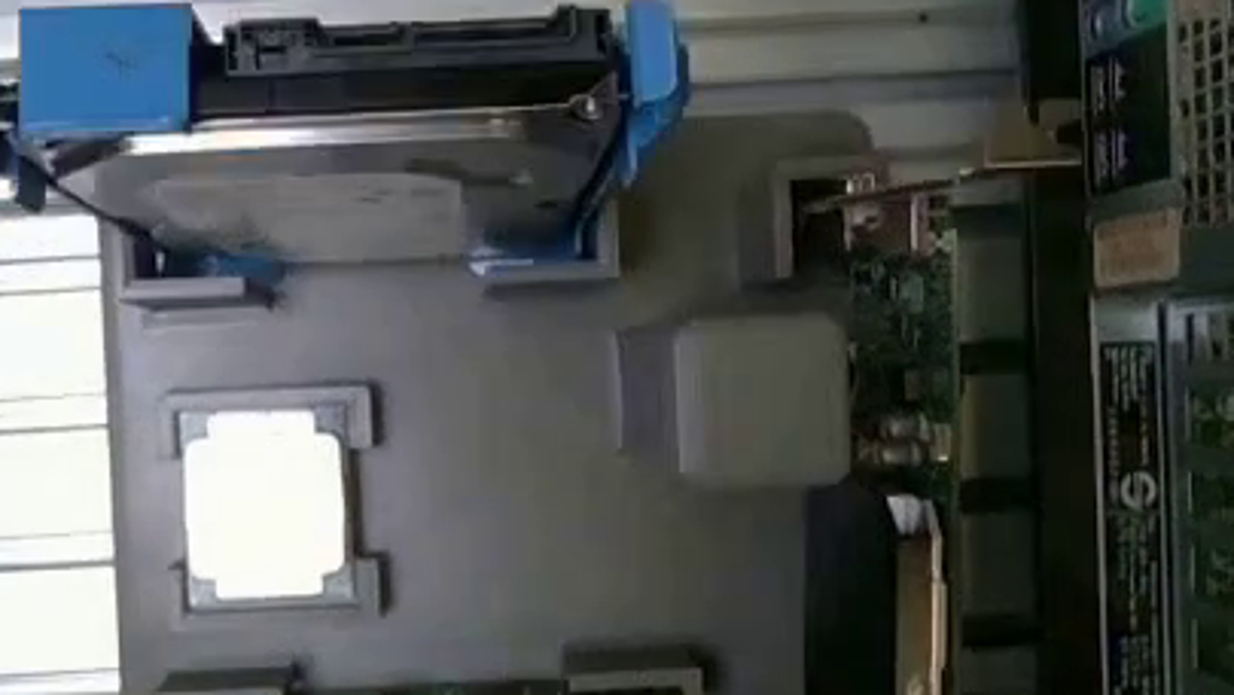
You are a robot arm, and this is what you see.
Looking at the picture, what's the actual width of the CPU?
Answer: approximately 4.6 cm
Based on this photo, what's the distance between the grey tray at (705, 650) and the CPU at (272, 498)?
Answer: approximately 12.7 cm
